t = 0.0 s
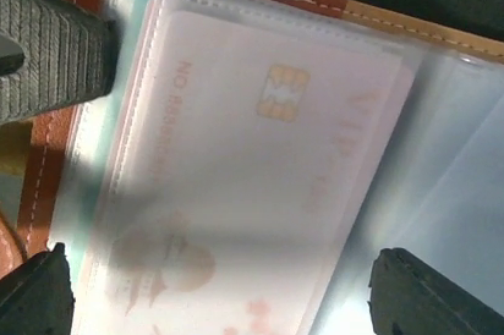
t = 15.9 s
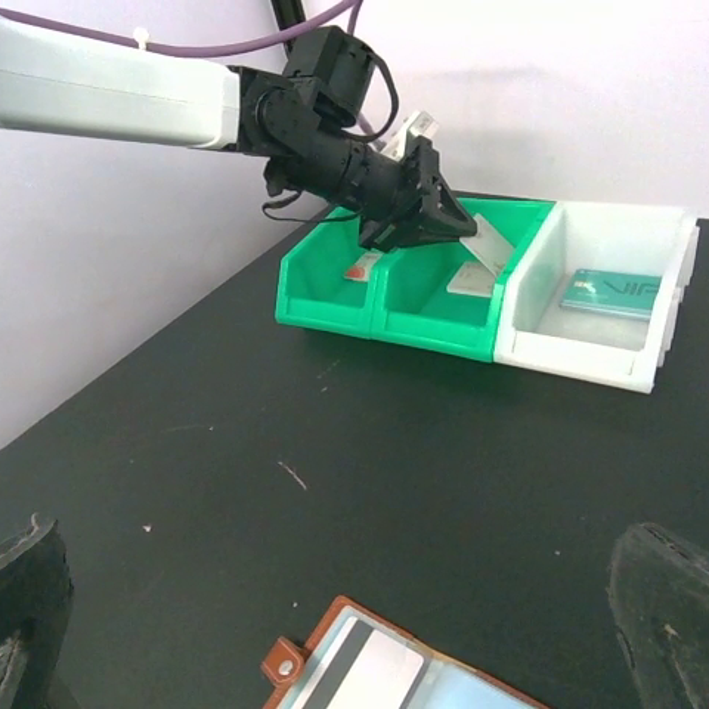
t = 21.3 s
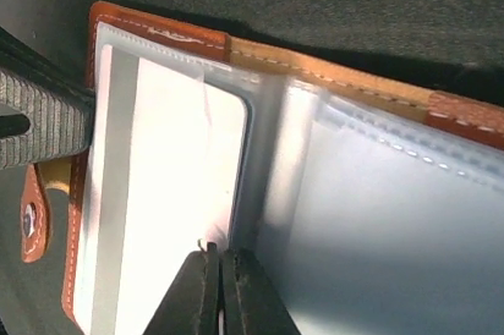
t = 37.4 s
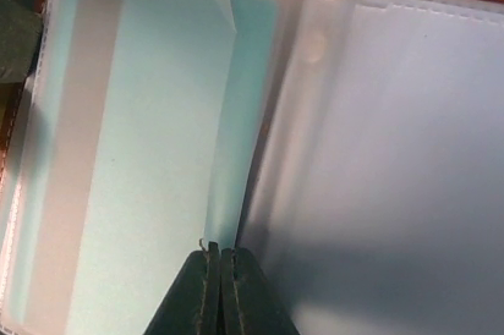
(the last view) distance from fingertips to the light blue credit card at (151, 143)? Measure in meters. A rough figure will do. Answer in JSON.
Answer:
{"result_m": 0.03}
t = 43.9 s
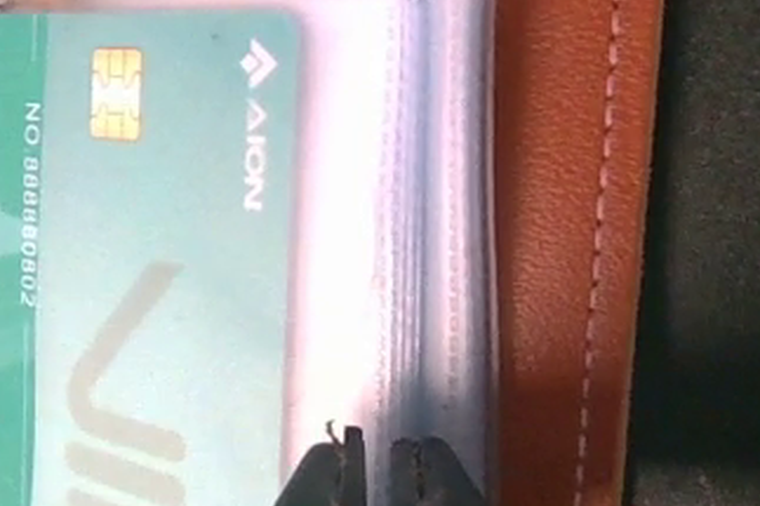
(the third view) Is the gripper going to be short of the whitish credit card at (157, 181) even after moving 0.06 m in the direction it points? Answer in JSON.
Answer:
{"result": false}
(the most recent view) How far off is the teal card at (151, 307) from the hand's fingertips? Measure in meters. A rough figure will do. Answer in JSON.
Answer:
{"result_m": 0.04}
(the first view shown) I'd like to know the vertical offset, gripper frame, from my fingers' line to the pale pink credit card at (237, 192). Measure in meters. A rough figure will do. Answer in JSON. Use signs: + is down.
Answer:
{"down_m": -0.01}
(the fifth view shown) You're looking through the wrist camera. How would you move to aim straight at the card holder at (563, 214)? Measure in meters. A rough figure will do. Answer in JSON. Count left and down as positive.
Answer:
{"left_m": -0.02, "down_m": -0.03}
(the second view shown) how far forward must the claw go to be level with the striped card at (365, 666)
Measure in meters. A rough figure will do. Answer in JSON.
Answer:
{"result_m": 0.16}
